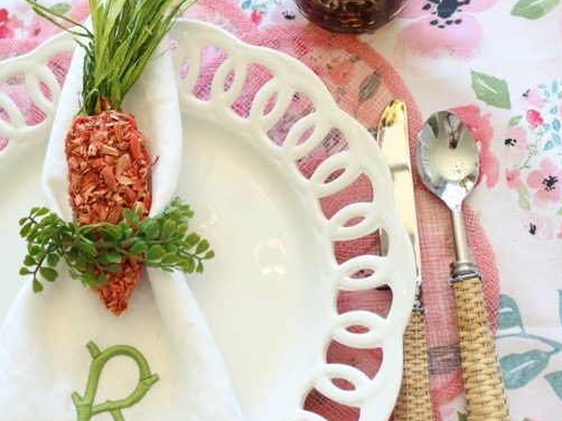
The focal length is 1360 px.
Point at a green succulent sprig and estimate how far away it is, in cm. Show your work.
Position in the image: (109, 245)
Edges: (26, 252), (205, 239)
Size in pixels = √((205 - 26)² + (252 - 239)²) = 179 px
Real size ≈ 9.1 cm
Distance = focal length · real size / size in pixels = 1360 · 9.1 / 179 = 69.1 cm
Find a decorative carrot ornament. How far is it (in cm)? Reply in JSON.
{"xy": [114, 148], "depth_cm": 70.2}
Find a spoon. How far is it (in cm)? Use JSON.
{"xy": [467, 283], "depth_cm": 71.7}
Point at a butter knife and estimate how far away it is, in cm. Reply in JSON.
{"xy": [414, 352], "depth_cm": 69.6}
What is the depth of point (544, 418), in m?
0.703
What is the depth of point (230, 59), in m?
0.767
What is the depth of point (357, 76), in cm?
80.6
